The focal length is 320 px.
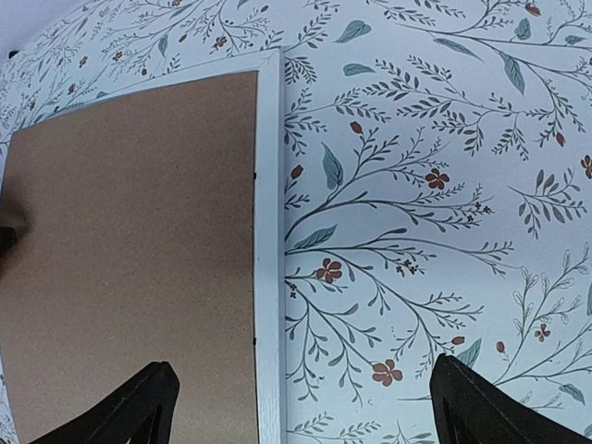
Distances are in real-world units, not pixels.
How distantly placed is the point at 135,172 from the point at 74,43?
0.934 feet

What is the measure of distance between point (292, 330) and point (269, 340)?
0.054ft

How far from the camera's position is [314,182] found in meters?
0.206

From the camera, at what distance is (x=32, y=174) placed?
10.78 inches

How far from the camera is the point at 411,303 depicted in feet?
0.592

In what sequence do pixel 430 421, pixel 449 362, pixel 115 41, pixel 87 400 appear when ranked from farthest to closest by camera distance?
pixel 115 41 → pixel 87 400 → pixel 430 421 → pixel 449 362

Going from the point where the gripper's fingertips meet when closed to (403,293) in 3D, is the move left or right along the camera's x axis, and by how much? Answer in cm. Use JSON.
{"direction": "right", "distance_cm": 6.3}

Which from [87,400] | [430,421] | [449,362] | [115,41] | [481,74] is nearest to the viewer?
[449,362]

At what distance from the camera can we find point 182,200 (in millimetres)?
223

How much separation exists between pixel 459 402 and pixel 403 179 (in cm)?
14.2

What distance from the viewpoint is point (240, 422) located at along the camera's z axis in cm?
18.4

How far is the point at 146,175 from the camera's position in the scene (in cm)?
23.6

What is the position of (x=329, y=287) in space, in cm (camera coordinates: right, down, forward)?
(2.0, 4.2, 19.4)

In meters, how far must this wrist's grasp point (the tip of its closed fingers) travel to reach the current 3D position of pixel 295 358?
0.105

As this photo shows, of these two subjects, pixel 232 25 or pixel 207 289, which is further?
pixel 232 25

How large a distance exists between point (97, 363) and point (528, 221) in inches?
13.85

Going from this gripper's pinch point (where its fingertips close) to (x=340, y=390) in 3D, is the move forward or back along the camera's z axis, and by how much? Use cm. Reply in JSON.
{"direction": "forward", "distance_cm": 8.8}

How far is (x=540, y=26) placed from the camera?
180 millimetres

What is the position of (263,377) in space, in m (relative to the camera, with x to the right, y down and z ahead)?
(-0.023, 0.103, 0.188)

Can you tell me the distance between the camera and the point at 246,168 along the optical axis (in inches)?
8.43

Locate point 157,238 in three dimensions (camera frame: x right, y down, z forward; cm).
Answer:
(-10.6, 1.4, 22.3)

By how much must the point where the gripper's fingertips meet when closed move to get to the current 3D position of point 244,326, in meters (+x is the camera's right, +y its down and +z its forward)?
(-0.036, 0.016, 0.100)

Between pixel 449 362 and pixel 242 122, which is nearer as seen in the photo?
pixel 449 362

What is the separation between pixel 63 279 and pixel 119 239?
88 millimetres

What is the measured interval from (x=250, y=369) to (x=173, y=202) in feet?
0.434

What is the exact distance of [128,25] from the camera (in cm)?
28.7

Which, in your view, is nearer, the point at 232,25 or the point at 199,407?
the point at 199,407
